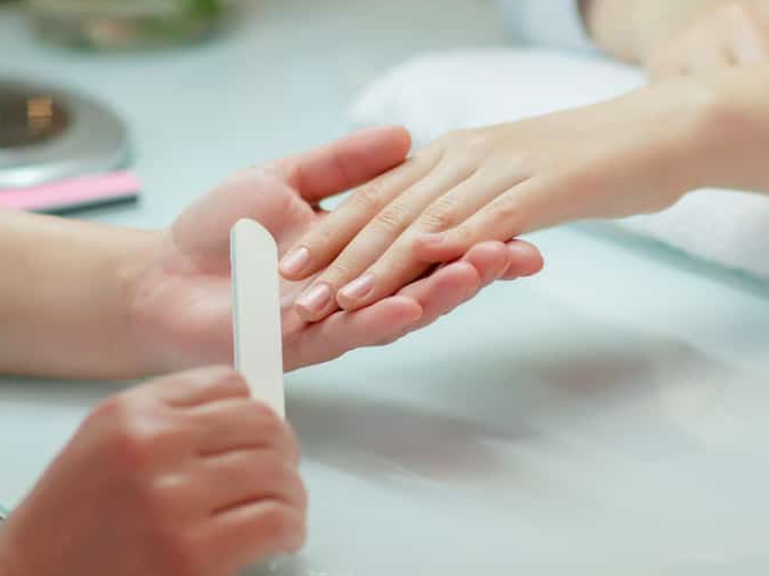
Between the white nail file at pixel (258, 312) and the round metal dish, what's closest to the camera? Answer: The white nail file
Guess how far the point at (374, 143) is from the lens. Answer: 1.017 m
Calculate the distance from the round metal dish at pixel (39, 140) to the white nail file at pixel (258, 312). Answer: 0.426 m
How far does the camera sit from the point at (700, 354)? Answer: 1.000 m
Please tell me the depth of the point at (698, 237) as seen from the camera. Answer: 1.062 m
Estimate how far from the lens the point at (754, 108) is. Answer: 1.026 m
